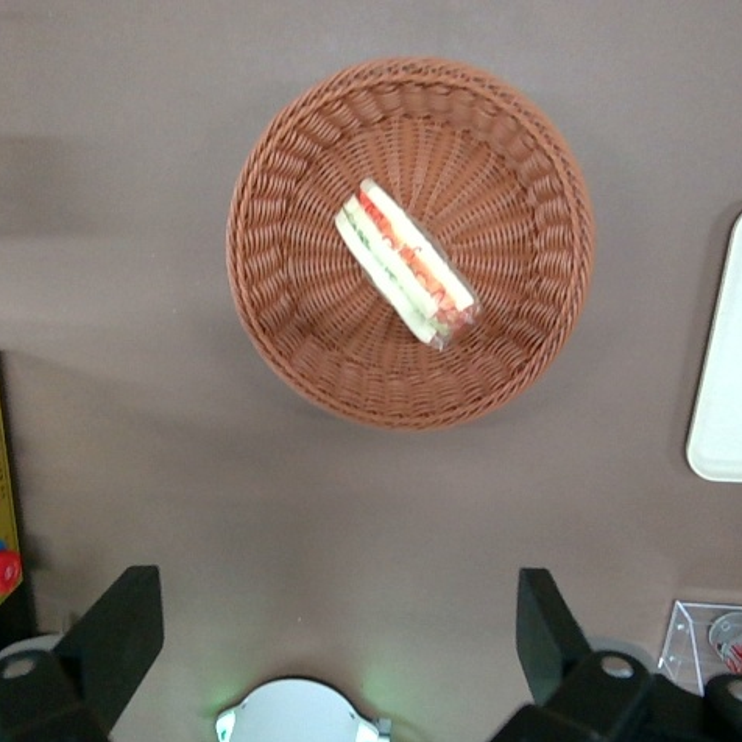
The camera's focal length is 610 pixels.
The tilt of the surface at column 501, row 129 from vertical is 26 degrees.
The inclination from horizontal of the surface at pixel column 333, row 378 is 59 degrees.
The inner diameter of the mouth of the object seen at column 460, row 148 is 274mm.
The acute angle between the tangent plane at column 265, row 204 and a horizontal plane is 62 degrees.
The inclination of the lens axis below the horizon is 72 degrees.
